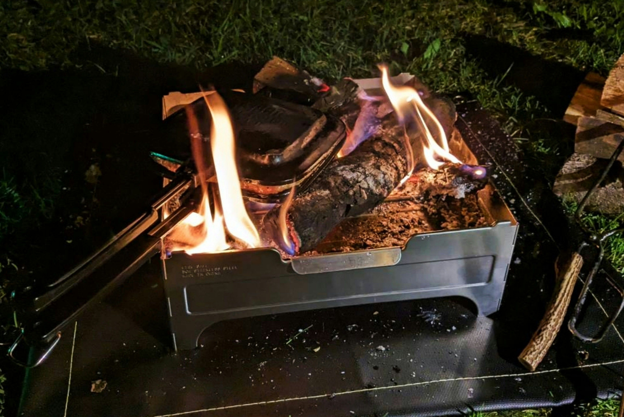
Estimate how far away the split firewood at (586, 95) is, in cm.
90.0
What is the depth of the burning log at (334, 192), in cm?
64.2
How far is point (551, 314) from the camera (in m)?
0.642
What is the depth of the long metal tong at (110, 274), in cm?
48.7
